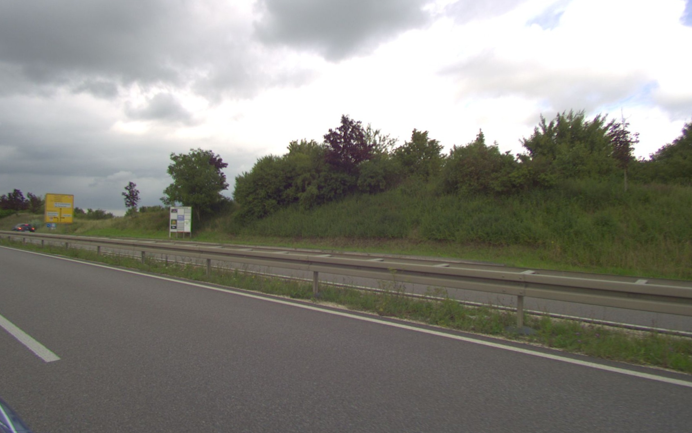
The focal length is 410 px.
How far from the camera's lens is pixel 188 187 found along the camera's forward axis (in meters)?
43.0

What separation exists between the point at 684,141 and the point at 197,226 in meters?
42.4

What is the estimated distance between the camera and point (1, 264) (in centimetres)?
1312

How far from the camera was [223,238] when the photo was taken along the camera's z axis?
40.0 m

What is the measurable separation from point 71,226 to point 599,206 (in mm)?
74086

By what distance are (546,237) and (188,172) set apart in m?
34.4

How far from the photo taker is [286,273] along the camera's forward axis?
1180cm

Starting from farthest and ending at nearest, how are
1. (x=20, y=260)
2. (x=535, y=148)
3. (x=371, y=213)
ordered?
(x=535, y=148) > (x=371, y=213) > (x=20, y=260)

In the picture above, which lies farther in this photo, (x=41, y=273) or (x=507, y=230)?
(x=507, y=230)

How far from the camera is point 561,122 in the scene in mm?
33277

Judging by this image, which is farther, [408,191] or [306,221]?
[306,221]

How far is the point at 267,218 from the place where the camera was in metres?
40.1

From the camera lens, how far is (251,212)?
39.5 meters

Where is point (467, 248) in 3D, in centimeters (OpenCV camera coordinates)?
(704, 183, 2420)

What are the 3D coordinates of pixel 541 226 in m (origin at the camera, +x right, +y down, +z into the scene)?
(10.53, 0.51, 22.60)

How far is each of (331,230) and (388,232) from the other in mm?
6093

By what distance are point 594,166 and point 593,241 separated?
10.2 metres

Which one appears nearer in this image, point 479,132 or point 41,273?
point 41,273

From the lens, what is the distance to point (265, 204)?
130 feet

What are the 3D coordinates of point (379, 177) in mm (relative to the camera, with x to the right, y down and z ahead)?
(2725, -3198, 34256)

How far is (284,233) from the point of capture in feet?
115

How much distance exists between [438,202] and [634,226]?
11.7 meters

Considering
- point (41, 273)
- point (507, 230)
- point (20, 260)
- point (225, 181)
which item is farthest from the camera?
point (225, 181)
